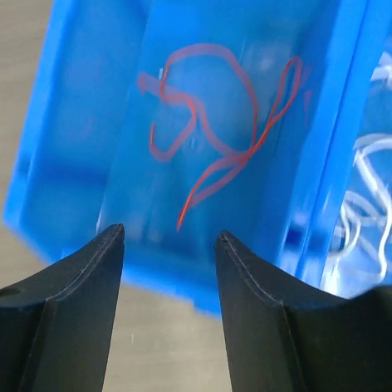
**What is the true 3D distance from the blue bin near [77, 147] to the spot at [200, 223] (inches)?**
4.4 in

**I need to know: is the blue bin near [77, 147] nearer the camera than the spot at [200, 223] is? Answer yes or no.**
Yes

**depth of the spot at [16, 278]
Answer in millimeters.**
277 mm

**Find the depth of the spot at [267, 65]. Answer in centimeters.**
25.8 cm

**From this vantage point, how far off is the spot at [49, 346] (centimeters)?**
6.0 cm

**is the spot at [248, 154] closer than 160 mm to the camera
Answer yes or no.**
No

